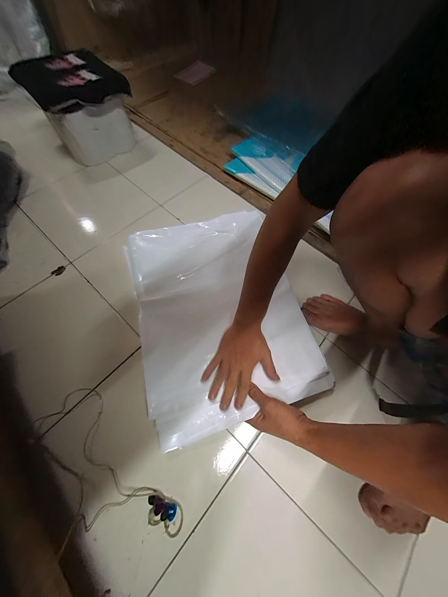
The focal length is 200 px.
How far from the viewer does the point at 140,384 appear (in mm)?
395

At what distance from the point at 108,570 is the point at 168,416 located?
0.227 m

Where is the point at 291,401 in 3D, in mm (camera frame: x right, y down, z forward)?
(130, 198, 377)

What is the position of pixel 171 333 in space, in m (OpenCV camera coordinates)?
(-0.110, 0.074, 0.412)

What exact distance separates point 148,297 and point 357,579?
60.7 centimetres

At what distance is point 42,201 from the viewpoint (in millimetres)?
558

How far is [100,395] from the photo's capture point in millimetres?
382

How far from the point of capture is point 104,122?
571mm

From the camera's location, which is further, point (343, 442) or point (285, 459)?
point (285, 459)

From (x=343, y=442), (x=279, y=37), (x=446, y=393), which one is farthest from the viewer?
(x=279, y=37)

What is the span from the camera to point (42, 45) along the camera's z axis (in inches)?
29.90

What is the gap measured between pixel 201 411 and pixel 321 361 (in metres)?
0.260

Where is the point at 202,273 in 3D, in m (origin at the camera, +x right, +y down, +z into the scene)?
(-0.054, -0.063, 0.490)

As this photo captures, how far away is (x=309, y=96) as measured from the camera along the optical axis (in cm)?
74.5

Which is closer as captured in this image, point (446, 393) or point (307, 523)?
point (446, 393)

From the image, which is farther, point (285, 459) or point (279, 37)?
point (279, 37)

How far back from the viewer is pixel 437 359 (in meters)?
0.299

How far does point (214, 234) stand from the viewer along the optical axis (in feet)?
1.759

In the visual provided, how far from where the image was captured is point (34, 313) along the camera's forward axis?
43.6 centimetres

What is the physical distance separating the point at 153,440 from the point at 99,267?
1.328 ft

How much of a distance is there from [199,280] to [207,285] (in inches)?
1.00

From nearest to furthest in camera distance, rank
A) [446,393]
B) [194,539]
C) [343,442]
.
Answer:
[343,442] → [446,393] → [194,539]

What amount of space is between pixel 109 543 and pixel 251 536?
0.236 meters
